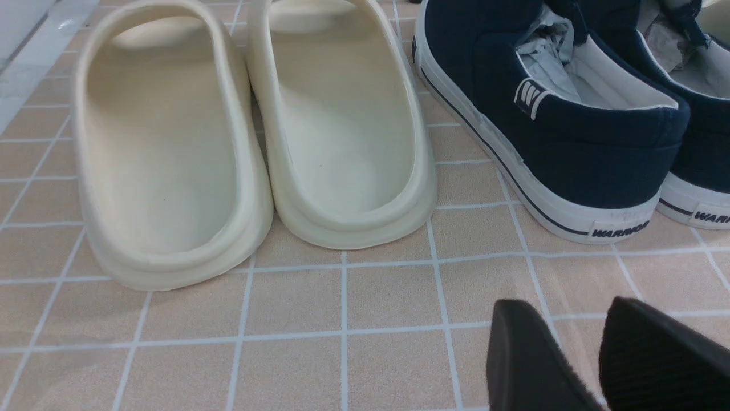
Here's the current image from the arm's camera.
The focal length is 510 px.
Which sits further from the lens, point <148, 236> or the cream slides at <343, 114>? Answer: The cream slides at <343, 114>, it's more distant.
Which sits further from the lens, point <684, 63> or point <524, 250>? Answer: Point <684, 63>, it's more distant.
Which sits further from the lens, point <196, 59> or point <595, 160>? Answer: Point <196, 59>, it's more distant.
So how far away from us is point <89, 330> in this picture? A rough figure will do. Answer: About 294 mm from the camera.
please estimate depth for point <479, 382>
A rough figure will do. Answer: The camera is 268 mm from point <479, 382>.
